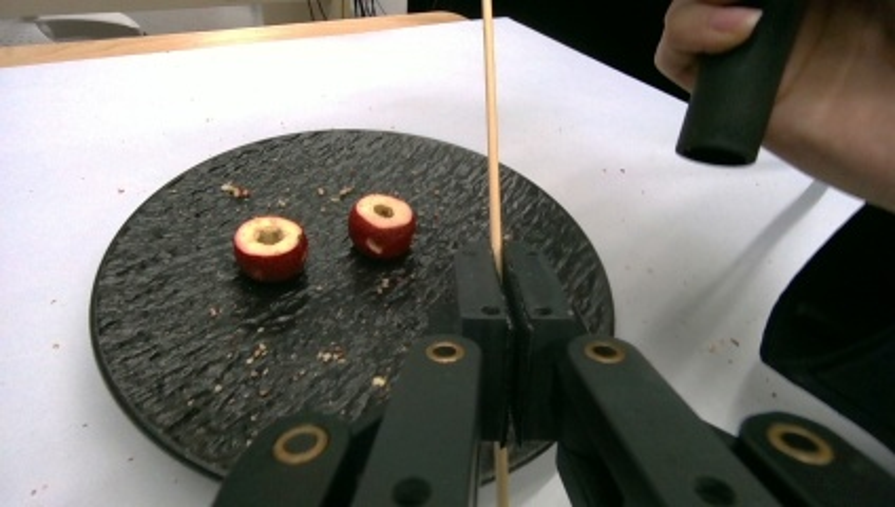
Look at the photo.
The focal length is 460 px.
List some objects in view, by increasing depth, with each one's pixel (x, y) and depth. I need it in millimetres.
- round black slate plate: [201, 355]; 158 mm
- small red apple: [267, 248]; 184 mm
- small red apple: [383, 227]; 204 mm

